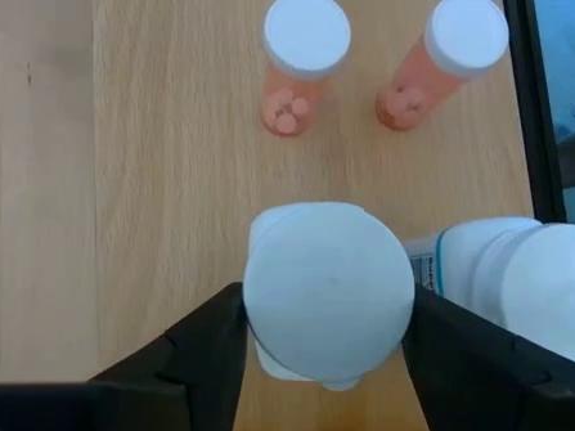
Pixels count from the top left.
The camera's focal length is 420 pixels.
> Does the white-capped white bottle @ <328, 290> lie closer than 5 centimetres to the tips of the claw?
Yes
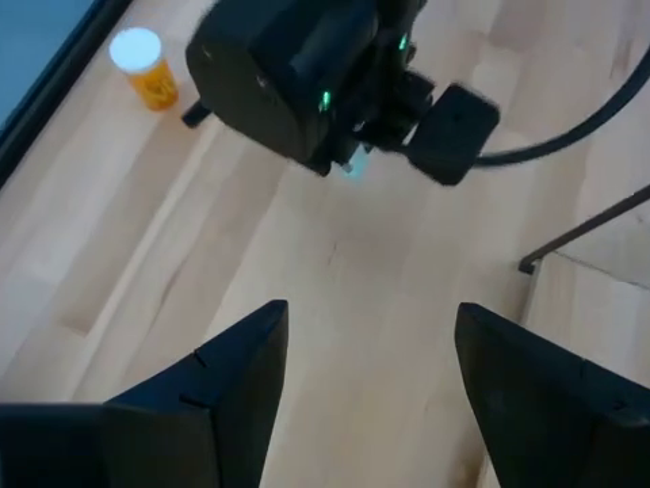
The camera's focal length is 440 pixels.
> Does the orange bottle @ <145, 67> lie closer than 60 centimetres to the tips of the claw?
Yes
